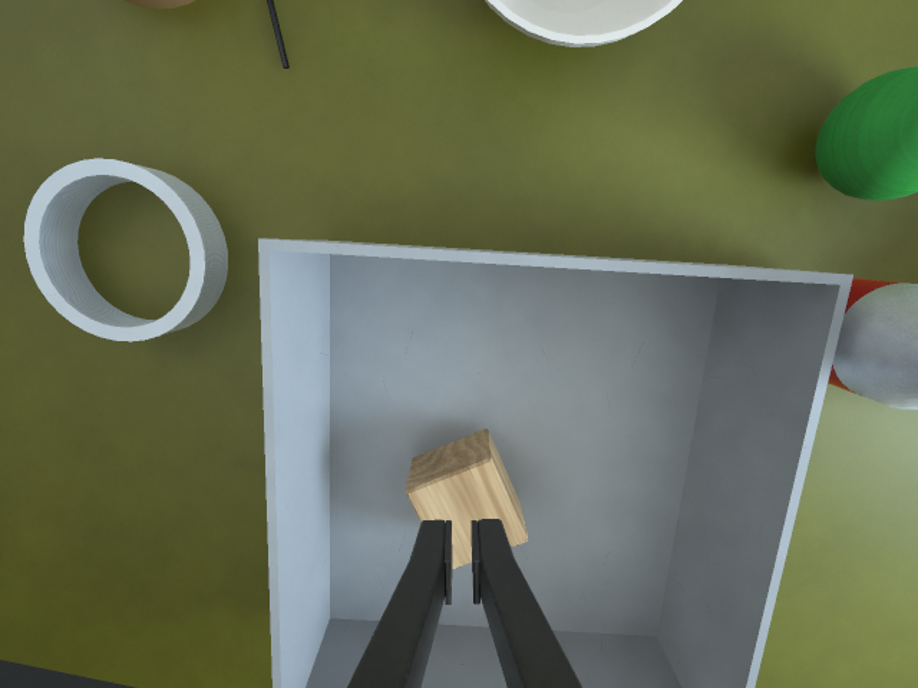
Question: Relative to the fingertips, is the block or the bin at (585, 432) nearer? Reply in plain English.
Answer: The block, it's closer.

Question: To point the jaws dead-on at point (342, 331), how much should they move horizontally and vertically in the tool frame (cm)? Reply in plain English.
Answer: Adjust 6.7 cm to the left and 4.1 cm up.

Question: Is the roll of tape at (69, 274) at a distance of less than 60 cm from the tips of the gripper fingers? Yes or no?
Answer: yes

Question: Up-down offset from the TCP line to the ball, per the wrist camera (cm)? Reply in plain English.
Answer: Just 13.5 cm up.

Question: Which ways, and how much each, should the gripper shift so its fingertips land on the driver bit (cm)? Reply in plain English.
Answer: 9.0 cm to the left, 19.3 cm up and 13.1 cm forward from the fingertips.

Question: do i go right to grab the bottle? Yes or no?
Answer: yes

